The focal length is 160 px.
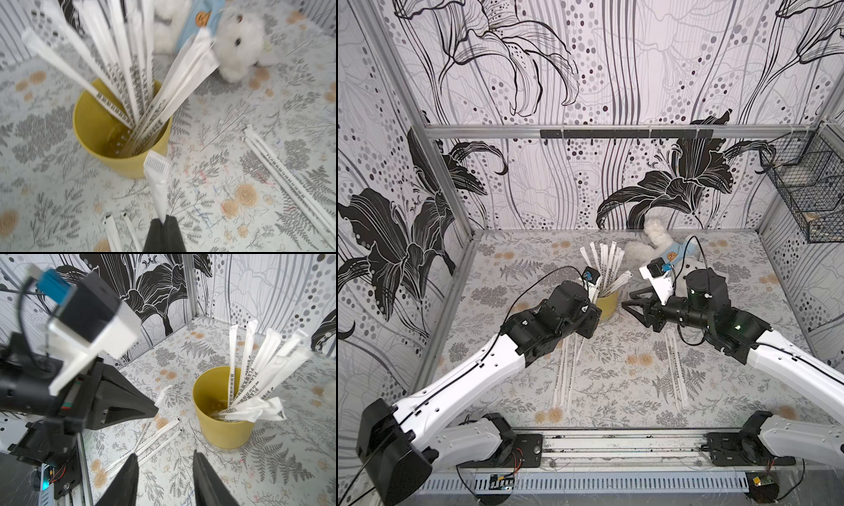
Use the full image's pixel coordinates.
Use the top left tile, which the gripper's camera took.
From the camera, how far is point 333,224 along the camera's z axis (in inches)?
11.22

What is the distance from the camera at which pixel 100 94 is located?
0.675ft

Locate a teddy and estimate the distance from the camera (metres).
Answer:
[237, 42], 0.348 metres

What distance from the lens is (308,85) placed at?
0.419 metres

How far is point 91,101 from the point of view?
0.704 ft

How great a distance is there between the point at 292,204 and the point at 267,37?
41.7cm

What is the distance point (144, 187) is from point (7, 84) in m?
0.413

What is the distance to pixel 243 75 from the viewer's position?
39.0cm

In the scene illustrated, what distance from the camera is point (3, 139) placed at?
12.82 inches

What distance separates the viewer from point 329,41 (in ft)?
1.605

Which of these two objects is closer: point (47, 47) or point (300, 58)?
point (47, 47)

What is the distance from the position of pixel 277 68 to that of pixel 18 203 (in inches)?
24.96

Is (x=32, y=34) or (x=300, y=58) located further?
(x=300, y=58)

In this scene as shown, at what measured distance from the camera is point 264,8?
0.541 meters

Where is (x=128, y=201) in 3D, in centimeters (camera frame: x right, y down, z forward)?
(-7.3, 13.0, 28.8)

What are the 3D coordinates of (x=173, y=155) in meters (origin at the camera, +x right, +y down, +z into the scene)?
(0.011, 0.056, 0.328)

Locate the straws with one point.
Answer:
[135, 75]

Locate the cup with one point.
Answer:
[127,167]

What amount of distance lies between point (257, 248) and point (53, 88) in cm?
51.9

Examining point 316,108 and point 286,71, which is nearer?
point 316,108
